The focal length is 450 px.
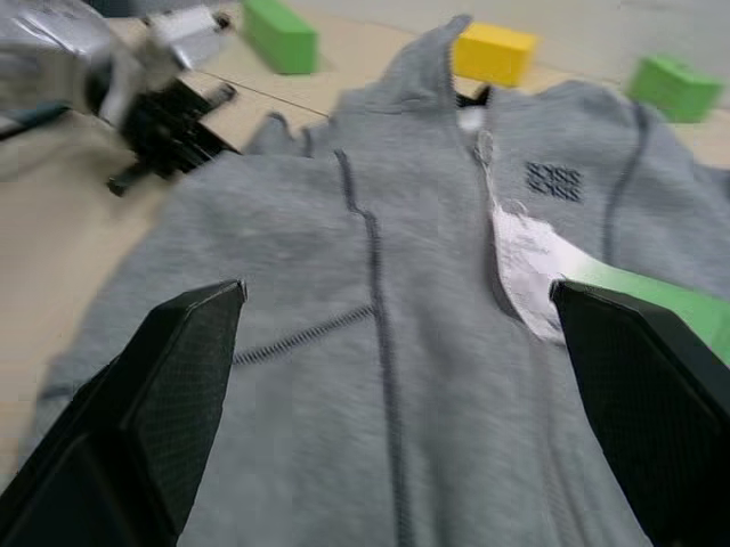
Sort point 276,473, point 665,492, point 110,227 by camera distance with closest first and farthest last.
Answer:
point 665,492
point 276,473
point 110,227

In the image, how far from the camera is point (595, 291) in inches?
3.53

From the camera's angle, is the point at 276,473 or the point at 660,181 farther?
the point at 660,181

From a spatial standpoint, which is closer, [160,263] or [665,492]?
[665,492]

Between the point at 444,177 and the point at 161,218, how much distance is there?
0.593 feet

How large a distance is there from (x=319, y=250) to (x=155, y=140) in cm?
13.8

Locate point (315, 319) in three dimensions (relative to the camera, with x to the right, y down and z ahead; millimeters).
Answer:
(-21, 22, 213)

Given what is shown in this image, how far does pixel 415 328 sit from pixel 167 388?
0.507ft

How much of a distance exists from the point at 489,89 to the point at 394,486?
0.338 metres

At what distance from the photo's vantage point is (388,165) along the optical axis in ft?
1.009

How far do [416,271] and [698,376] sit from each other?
180 millimetres

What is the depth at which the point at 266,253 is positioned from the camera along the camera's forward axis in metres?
0.249

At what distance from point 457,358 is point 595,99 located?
11.41 inches

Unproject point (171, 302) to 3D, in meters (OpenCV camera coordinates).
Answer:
(-0.033, 0.005, 0.079)

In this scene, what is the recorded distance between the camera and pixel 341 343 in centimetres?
20.1

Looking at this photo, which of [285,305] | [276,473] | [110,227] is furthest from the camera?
[110,227]

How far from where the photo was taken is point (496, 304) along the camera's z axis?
0.225 meters

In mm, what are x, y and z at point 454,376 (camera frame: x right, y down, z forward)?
(39, 43, 189)

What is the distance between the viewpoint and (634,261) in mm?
279

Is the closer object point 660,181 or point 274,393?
point 274,393

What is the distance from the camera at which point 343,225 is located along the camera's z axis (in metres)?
0.265

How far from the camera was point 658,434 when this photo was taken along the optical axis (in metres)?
0.065

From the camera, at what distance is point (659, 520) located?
2.55 inches
